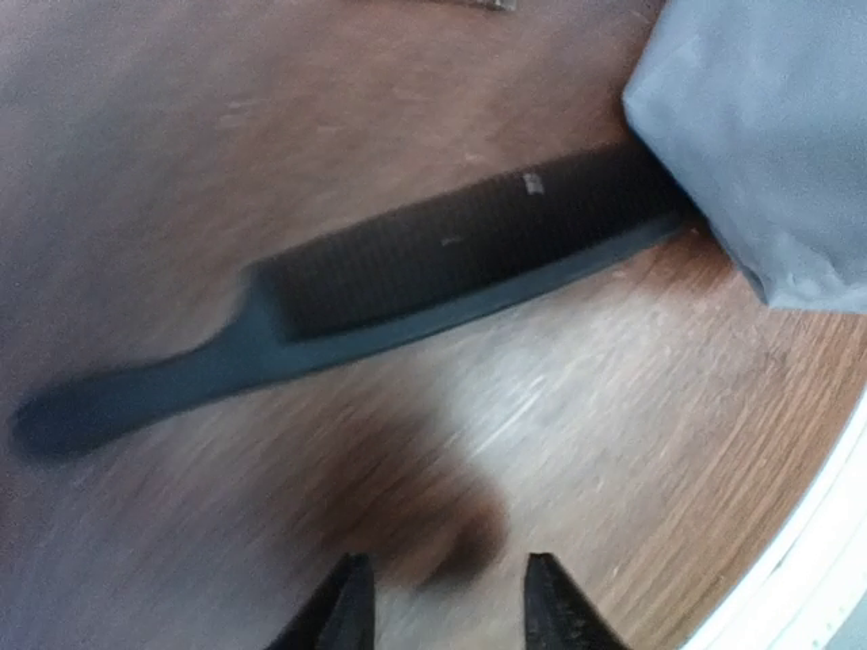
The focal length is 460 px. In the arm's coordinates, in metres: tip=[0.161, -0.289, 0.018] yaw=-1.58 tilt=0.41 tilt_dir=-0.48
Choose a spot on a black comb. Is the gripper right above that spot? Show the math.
Black comb: pixel (440, 263)
Where the gripper would land: (442, 550)
Offset right in the picture: about -0.001 m
Offset up in the picture: about 0.068 m
Picture right, in the arm's axes = (cos(yaw), sin(yaw)) = (cos(-1.58), sin(-1.58)) = (-0.009, -1.000)
Picture up, in the arm's axes = (-sin(yaw), cos(yaw)) = (1.000, -0.009)
Move = offset right * picture right + offset up * picture up = -0.001 * (-0.009, -1.000) + 0.068 * (1.000, -0.009) = (0.068, 0.000) m
New position = tip + move = (0.161, -0.289) + (0.068, 0.000) = (0.229, -0.289) m
Distance to move = sqrt(0.068^2 + 0.000^2) = 0.068 m
Lined up (within 0.02 m)? 0.068 >= 0.02, so no
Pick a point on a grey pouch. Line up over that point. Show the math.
Grey pouch: pixel (745, 95)
Where the gripper would land: (442, 550)
Offset right in the picture: about 0.050 m
Offset up in the picture: about 0.099 m
Picture right, in the arm's axes = (cos(yaw), sin(yaw)) = (cos(-1.58), sin(-1.58)) = (-0.009, -1.000)
Picture up, in the arm's axes = (-sin(yaw), cos(yaw)) = (1.000, -0.009)
Move = offset right * picture right + offset up * picture up = 0.050 * (-0.009, -1.000) + 0.099 * (1.000, -0.009) = (0.099, -0.051) m
New position = tip + move = (0.161, -0.289) + (0.099, -0.051) = (0.260, -0.340) m
Distance to move = sqrt(0.099^2 + (-0.051)^2) = 0.111 m
Lined up before the move (within 0.02 m)? 0.111 >= 0.02, so no
